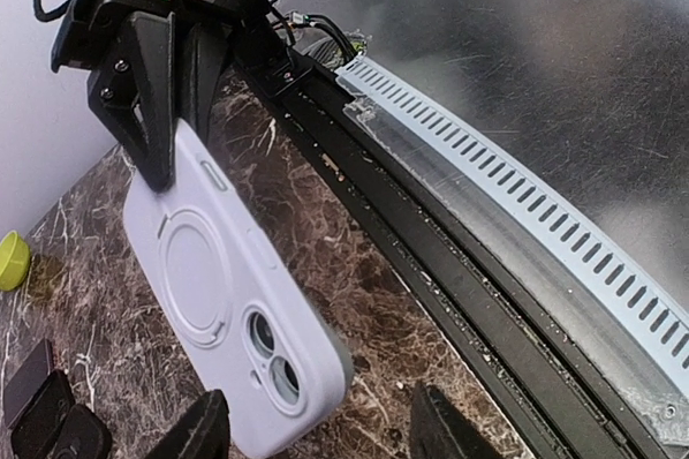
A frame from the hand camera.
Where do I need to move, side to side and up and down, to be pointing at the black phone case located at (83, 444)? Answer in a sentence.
The alignment correction needed for the black phone case located at (83, 444) in the gripper's frame is 22.6 cm left and 25.1 cm down.
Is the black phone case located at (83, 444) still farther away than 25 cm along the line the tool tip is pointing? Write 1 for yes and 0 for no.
0
